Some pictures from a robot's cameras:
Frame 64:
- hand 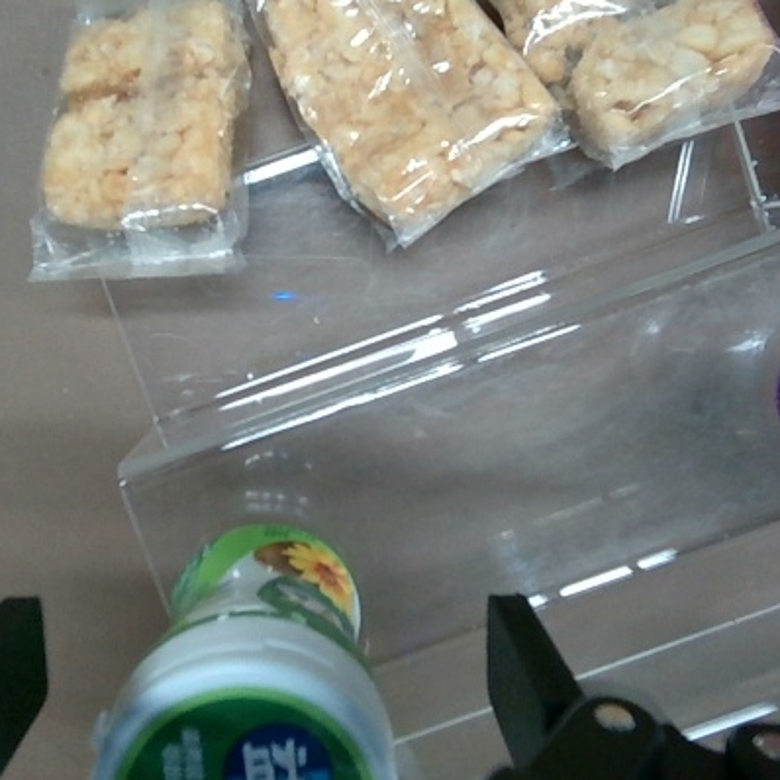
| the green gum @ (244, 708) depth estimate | 4.9 inches |
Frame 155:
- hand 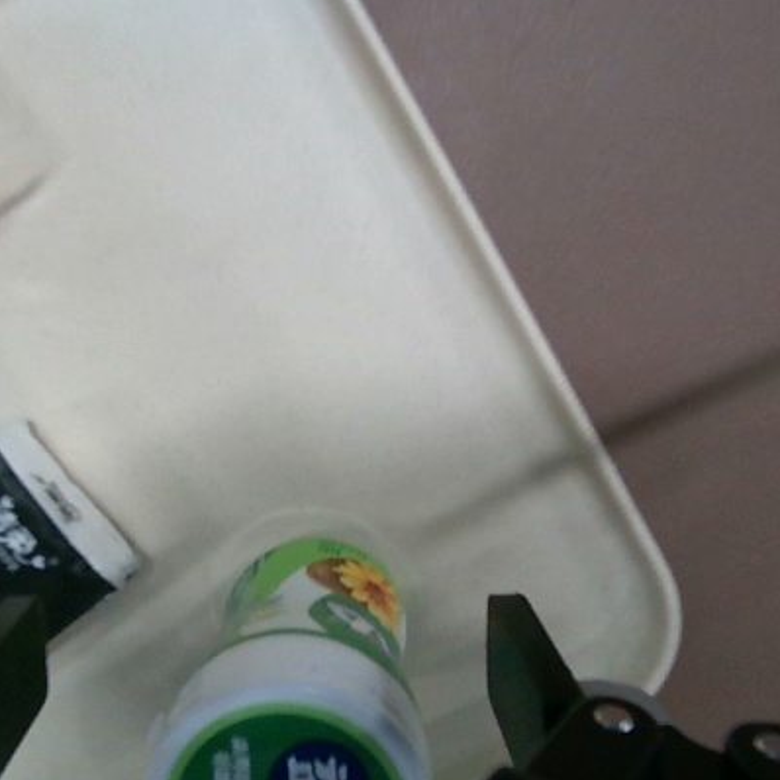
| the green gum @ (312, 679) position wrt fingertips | 0.3 inches to the right; 0.2 inches down; 0.7 inches back |
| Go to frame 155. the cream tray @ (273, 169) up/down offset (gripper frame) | 3.7 inches up |
